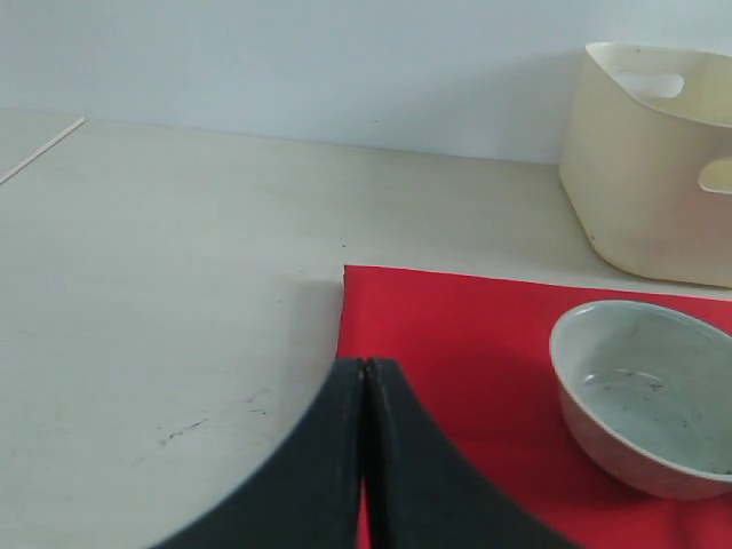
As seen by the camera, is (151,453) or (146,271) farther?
(146,271)

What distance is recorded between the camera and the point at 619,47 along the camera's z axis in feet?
1.953

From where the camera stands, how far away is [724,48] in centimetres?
60.2

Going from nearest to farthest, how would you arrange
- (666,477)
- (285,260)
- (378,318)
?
(666,477) < (378,318) < (285,260)

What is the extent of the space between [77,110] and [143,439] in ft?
1.661

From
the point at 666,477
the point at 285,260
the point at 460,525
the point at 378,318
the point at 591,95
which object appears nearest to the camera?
the point at 460,525

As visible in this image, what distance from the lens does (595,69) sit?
546mm

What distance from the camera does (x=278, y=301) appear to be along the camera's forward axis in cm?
42.3

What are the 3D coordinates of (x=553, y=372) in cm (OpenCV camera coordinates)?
(12.1, 7.9, 36.3)

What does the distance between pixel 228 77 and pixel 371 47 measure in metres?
0.167

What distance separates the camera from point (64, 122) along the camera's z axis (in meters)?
0.668

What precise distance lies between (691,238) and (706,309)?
0.057m

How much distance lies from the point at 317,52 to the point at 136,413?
17.22 inches

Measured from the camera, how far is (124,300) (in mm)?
412

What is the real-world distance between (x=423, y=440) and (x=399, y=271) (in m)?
0.355

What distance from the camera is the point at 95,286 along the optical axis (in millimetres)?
422

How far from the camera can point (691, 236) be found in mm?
451

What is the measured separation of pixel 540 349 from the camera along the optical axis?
38.2 centimetres

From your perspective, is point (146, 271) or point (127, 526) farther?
point (146, 271)

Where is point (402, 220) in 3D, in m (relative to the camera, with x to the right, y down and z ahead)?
(0.037, -0.028, 0.543)

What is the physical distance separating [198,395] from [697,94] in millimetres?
592

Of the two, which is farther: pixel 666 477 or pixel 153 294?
pixel 153 294

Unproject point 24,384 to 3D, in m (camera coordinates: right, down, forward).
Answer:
(-0.203, 0.081, 0.341)
